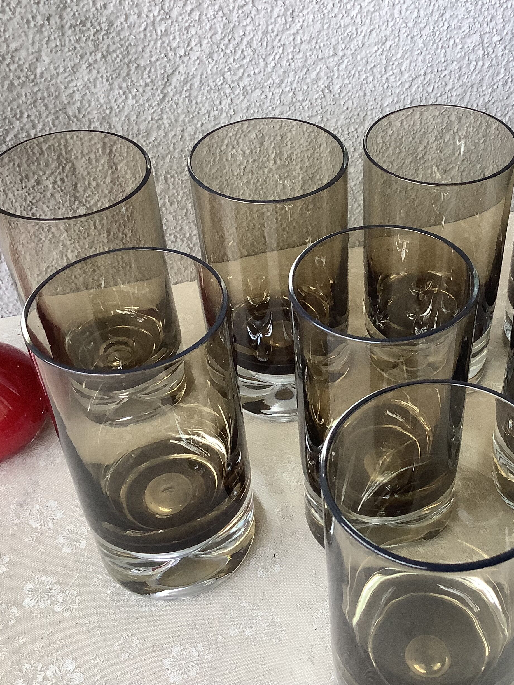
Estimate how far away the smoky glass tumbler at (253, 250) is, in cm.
41.0
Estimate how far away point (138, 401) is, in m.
0.299
